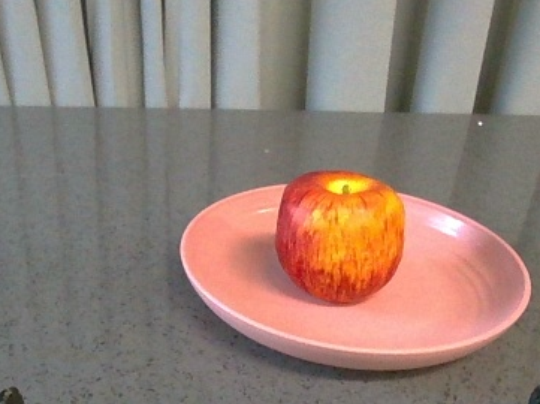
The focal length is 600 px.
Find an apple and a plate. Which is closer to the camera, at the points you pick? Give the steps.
Apple: at (340, 225), depth: about 30.0 cm
Plate: at (459, 288), depth: about 34.8 cm
Comparison: 30.0 < 34.8
Closer: apple
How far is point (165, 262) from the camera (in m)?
0.39
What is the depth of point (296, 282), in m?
0.33
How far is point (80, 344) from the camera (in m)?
0.31
